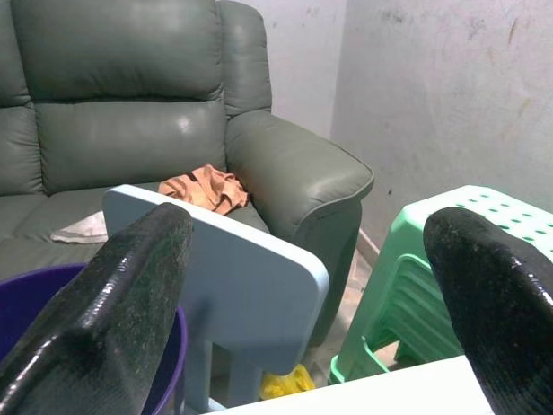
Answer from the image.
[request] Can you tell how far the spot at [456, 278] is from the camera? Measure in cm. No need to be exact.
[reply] 8 cm
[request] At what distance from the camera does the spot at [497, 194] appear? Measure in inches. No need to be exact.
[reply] 28 in
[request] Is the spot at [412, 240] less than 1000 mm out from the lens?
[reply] yes
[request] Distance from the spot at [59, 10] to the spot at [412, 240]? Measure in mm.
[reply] 1046 mm
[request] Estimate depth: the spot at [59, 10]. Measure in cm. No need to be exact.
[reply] 96 cm
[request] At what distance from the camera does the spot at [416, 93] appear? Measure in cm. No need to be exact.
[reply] 107 cm
